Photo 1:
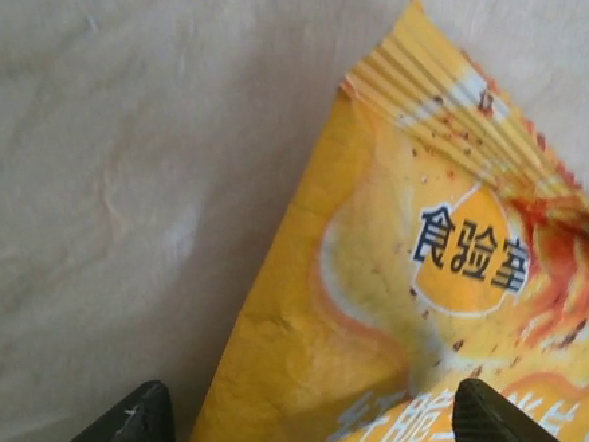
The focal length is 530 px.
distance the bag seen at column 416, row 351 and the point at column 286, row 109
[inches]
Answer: approx. 1.9 inches
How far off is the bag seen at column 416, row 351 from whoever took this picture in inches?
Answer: approx. 3.6 inches
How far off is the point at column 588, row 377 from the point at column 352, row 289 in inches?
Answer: approx. 3.8 inches
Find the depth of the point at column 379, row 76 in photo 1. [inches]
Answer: approx. 3.0 inches
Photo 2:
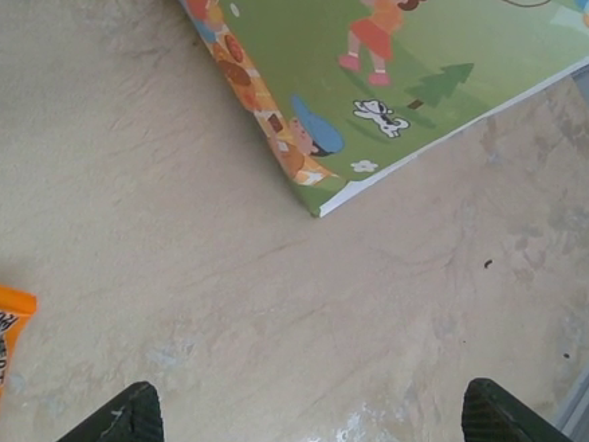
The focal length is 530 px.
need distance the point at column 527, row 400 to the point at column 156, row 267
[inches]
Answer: approx. 11.9 inches
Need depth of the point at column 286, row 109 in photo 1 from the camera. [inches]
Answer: approx. 3.5 inches
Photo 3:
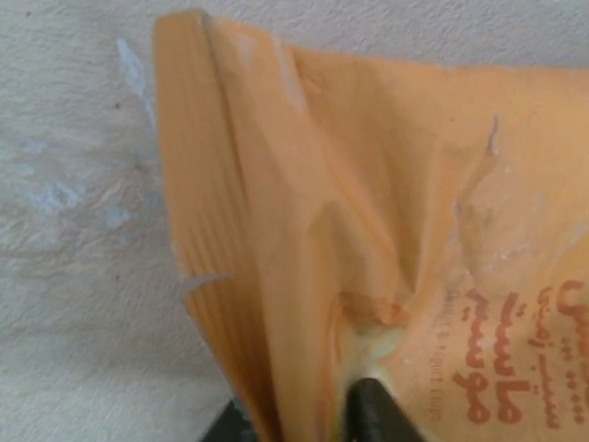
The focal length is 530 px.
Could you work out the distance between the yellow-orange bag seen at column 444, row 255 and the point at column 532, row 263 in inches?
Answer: approx. 0.8 inches
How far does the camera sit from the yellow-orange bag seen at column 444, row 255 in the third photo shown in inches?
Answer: approx. 3.6 inches
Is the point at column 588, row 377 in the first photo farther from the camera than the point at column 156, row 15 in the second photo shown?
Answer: no
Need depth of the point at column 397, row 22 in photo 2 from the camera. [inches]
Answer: approx. 7.5 inches
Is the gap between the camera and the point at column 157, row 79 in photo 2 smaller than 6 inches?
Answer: no
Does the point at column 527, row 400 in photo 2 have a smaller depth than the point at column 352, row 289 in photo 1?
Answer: no
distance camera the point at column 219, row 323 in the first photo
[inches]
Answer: approx. 3.8 inches
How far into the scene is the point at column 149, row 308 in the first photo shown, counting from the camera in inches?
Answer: approx. 3.5 inches
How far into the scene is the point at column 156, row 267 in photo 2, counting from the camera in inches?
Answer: approx. 11.2 inches
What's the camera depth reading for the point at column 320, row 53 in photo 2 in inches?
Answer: approx. 8.8 inches
